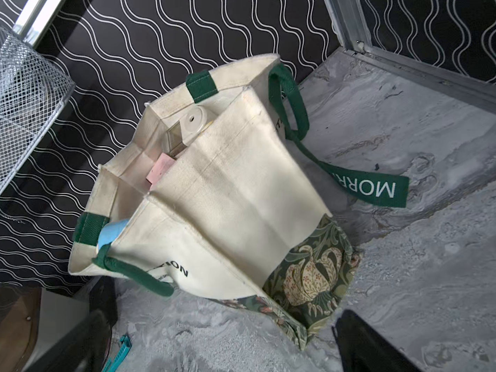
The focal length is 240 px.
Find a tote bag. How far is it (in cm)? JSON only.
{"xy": [233, 233], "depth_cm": 21.8}
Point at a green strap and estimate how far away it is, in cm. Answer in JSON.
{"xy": [200, 84], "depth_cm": 33.5}
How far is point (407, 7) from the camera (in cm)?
33.8
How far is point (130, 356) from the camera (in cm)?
45.5
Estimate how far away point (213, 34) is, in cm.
45.5
